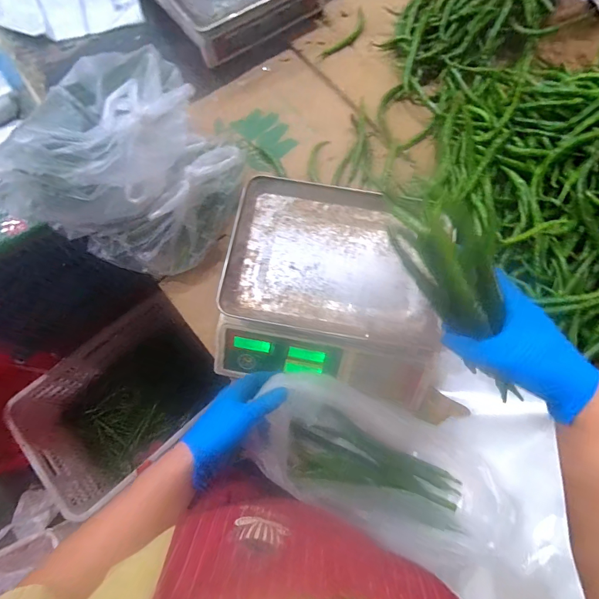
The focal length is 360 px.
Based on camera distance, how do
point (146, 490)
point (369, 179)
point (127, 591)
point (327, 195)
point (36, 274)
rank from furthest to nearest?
point (36, 274) → point (369, 179) → point (327, 195) → point (146, 490) → point (127, 591)

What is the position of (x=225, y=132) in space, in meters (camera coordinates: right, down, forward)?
(-0.149, -0.331, 0.723)

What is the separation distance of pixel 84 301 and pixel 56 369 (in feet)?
0.85

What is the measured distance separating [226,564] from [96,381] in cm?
121.3

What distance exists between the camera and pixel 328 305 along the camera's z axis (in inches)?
20.59

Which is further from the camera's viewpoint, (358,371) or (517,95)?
(517,95)

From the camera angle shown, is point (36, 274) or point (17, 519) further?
point (17, 519)

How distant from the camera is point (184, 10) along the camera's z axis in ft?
2.39

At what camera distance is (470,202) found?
62.1 cm

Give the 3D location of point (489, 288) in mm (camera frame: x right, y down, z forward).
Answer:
(173, -9, 340)

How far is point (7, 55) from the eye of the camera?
76.6cm

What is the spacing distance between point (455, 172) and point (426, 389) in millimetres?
385

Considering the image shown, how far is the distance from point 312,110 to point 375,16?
1.007 ft

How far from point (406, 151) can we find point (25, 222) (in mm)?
765

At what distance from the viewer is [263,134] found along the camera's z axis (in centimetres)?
73.4

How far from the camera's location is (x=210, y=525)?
0.959 feet

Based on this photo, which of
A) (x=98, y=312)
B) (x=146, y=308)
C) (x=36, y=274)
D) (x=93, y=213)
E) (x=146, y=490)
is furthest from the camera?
(x=146, y=308)

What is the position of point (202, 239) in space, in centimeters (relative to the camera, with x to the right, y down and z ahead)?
(-16.7, -10.3, 61.6)

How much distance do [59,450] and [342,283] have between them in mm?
1221

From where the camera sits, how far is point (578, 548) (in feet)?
1.08

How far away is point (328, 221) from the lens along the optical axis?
57.2cm

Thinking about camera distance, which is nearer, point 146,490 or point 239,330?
point 146,490

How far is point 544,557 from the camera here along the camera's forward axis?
52.4 cm
